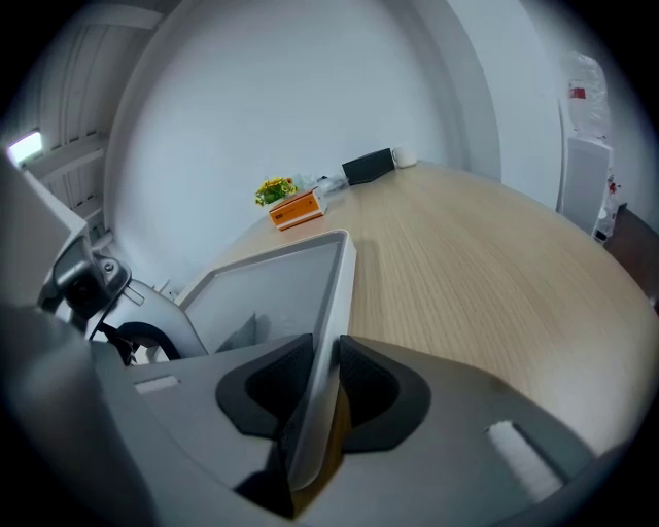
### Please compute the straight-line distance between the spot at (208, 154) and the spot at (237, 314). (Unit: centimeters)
Around 116.3 centimeters

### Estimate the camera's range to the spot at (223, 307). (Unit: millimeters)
Around 199 millimeters

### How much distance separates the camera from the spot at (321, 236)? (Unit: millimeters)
Around 216 millimeters

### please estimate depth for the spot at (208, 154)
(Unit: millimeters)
Around 737 millimeters

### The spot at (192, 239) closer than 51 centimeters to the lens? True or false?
False

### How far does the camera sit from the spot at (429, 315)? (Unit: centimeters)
Around 10.1 centimeters

